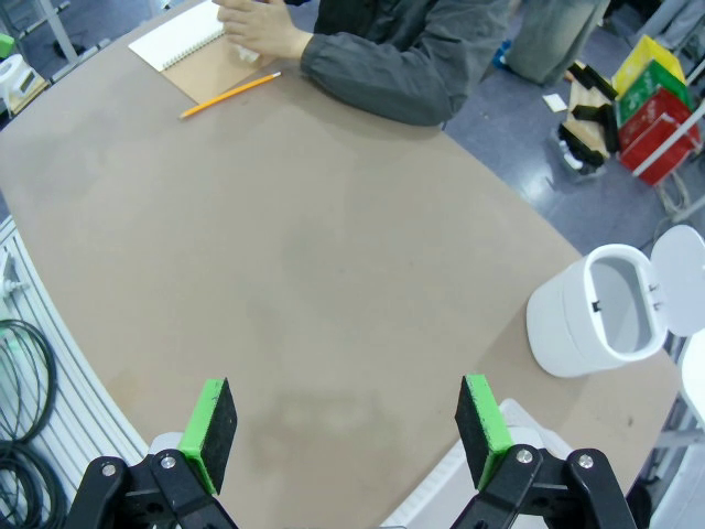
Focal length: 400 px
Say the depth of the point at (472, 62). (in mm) approx. 501 mm
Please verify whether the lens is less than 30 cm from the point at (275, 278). no
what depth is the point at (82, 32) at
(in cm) approx. 175 cm
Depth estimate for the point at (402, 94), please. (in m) approx. 0.52 m
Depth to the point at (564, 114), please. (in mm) approx. 1835 mm
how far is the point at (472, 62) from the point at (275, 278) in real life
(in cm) approx. 41 cm
